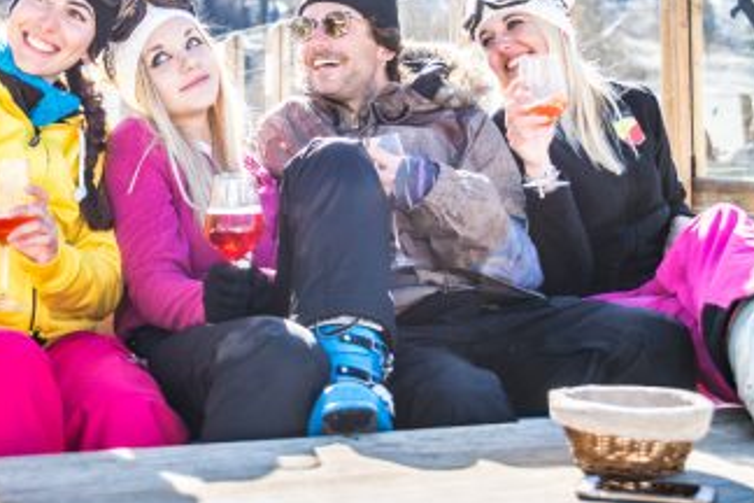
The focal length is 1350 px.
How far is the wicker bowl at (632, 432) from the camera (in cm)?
172.1
